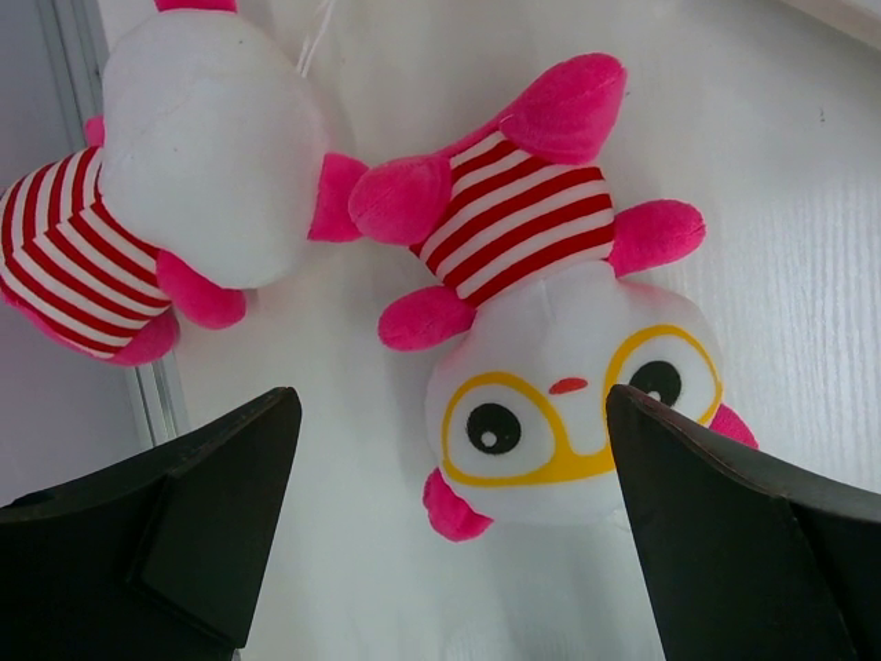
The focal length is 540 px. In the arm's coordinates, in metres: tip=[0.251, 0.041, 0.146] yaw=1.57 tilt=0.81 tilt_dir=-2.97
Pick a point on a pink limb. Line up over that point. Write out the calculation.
Pink limb: at (655, 233)
Going straight down, the gripper lands at: (480, 369)
Offset right in the image ≈ 0.065 m
Offset up in the image ≈ 0.052 m
Image right, in the arm's axes = (cos(yaw), sin(yaw)) = (cos(1.57), sin(1.57)) = (0.001, 1.000)
Image up, in the arm's axes = (-sin(yaw), cos(yaw)) = (-1.000, 0.001)
Move = offset right × image right + offset up × image up = 0.065 × (0.001, 1.000) + 0.052 × (-1.000, 0.001) = (-0.052, 0.065) m
Goal = tip + move = (0.251, 0.041) + (-0.052, 0.065) = (0.199, 0.106) m
Length of the move = √((-0.052)² + 0.065²) = 0.083 m
Lined up already (within 0.02 m)? 0.083 ≥ 0.02, so no
